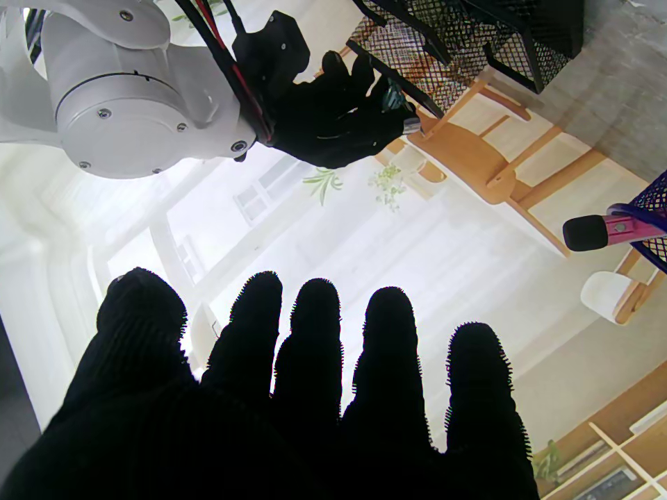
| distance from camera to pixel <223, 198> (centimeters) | 69.4 |
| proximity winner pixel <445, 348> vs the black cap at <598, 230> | black cap at <598, 230> |
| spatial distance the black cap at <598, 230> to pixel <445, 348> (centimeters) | 30.3 |
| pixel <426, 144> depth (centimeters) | 54.9 |
